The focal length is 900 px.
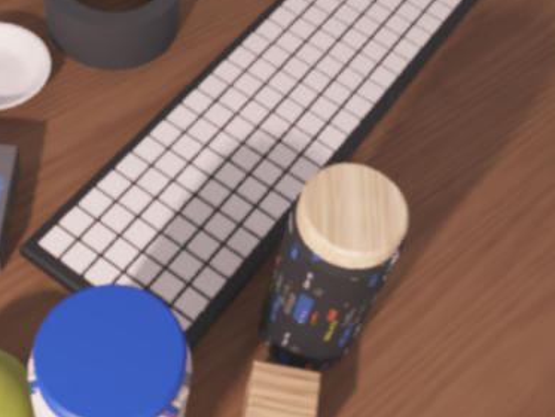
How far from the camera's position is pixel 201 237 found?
1.962 ft

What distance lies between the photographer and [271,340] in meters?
0.561

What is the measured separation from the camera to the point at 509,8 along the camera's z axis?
785 mm

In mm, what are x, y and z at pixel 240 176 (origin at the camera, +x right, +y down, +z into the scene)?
(-26, -23, 628)

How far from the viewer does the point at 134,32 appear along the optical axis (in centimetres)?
65.3

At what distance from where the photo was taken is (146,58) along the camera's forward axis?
2.249 feet

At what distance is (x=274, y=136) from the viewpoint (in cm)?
65.3

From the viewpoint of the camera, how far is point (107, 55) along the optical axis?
2.193 ft

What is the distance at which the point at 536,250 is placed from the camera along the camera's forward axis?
0.653 m

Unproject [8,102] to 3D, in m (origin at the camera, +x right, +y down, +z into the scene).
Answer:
(-0.197, -0.078, 0.645)

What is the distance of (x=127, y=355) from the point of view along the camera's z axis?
0.426m

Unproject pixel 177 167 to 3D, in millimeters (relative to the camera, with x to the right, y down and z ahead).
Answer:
(-70, -29, 624)
